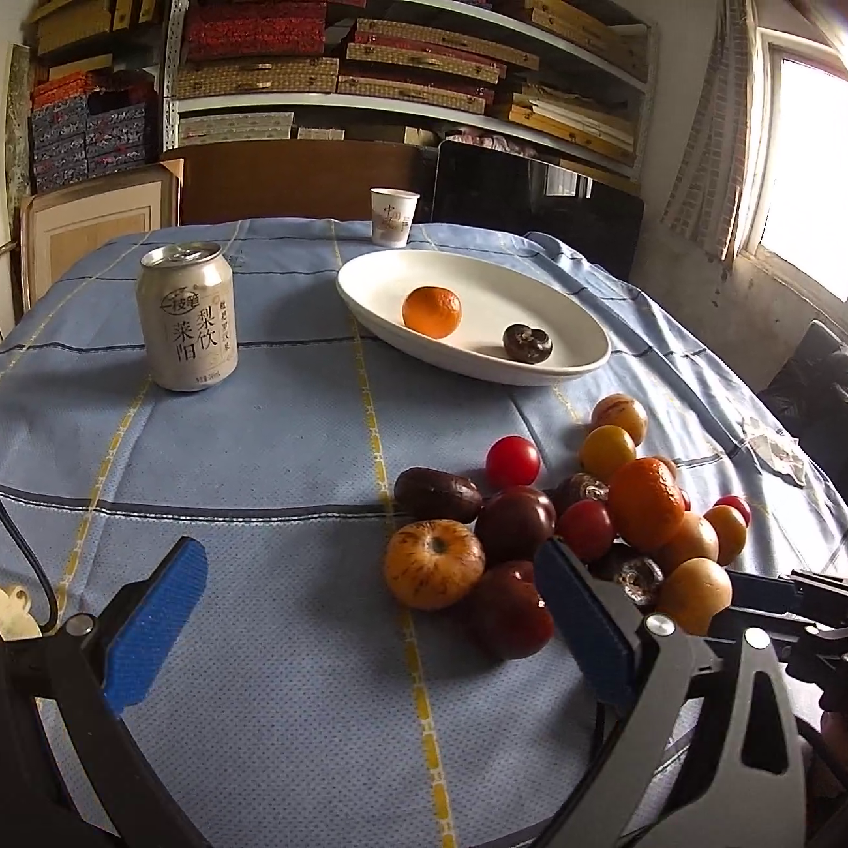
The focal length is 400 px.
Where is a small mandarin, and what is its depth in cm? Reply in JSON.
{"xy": [431, 312], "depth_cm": 28.9}
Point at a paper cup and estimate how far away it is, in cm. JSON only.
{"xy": [393, 218], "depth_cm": 52.2}
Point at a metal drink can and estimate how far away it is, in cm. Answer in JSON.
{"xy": [188, 316], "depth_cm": 21.4}
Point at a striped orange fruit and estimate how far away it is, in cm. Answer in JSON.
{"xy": [434, 563], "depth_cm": 14.5}
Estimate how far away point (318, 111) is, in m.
1.079
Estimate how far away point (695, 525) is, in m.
0.156
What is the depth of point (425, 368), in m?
0.299
